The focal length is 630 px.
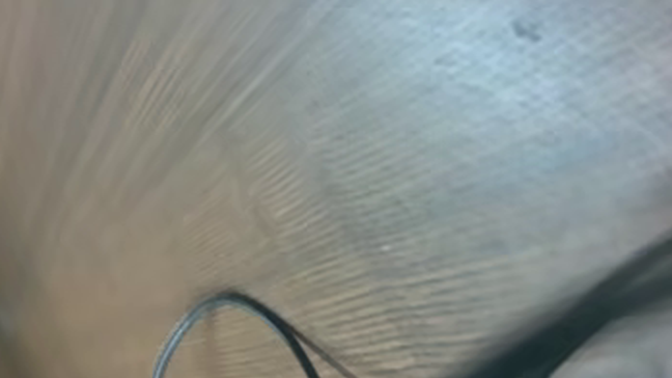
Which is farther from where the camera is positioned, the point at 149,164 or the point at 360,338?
the point at 149,164

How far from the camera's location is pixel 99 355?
0.398 meters

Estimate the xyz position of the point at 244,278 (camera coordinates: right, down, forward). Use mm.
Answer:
(-33, 32, 220)

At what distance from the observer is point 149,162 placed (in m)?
0.243

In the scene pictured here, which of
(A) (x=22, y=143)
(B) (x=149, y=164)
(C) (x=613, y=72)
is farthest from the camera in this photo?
(A) (x=22, y=143)

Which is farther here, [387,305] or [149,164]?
[149,164]

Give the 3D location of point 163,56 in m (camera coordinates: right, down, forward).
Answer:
(-0.057, -0.044, 0.208)

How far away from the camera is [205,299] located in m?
0.250

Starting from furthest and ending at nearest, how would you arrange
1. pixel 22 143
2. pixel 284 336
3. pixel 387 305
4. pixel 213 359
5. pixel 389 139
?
pixel 22 143
pixel 213 359
pixel 284 336
pixel 387 305
pixel 389 139

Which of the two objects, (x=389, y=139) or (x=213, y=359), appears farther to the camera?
(x=213, y=359)

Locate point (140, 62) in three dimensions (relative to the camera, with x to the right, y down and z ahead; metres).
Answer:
(-0.069, -0.044, 0.220)

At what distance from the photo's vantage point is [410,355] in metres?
0.169

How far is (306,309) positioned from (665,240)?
4.49 inches

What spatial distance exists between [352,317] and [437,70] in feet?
0.266

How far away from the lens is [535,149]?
0.121 m

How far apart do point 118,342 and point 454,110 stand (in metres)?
0.290

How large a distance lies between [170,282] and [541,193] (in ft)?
0.613

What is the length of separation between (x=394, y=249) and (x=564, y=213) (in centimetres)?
4.9

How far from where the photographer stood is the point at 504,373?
146mm

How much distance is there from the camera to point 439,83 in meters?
0.133

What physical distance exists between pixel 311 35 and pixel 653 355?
0.101 m

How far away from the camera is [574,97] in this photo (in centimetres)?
11.3

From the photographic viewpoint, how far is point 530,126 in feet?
0.396
